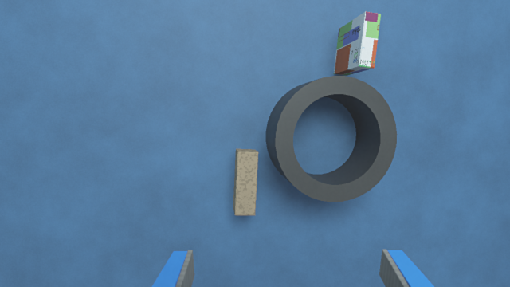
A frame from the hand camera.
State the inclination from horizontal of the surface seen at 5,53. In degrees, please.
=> 0 degrees
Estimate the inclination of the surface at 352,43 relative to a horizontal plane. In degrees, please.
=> 90 degrees
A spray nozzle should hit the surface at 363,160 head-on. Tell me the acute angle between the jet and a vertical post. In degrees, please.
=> 90 degrees
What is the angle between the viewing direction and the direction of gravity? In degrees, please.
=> 9 degrees
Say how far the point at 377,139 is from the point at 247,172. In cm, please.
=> 12 centimeters
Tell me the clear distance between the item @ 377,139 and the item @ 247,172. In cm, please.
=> 1 centimeter
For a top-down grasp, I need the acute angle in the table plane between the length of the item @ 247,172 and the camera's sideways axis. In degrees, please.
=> 87 degrees
